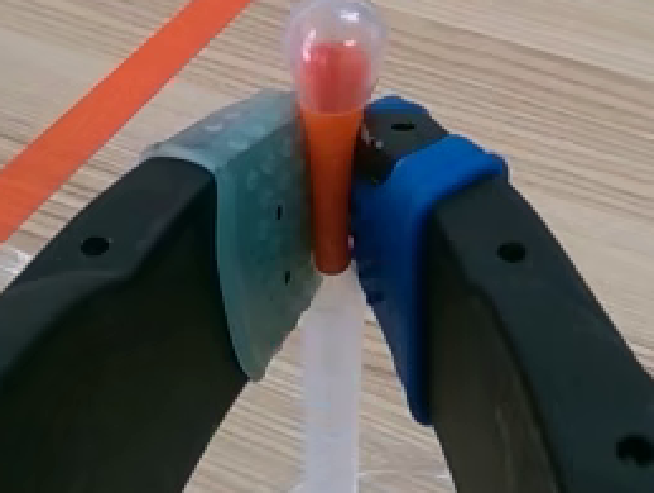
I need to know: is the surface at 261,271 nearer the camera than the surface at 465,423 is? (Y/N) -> N.
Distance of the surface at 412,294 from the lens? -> The depth is 0.102 meters.
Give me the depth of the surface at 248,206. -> Roughly 0.107 meters.
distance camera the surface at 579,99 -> I'd say 0.345 meters.
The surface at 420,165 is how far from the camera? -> Its depth is about 0.102 meters.
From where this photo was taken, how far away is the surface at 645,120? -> Its depth is about 0.339 meters.
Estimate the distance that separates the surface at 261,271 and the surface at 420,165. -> It comes to 0.023 meters.
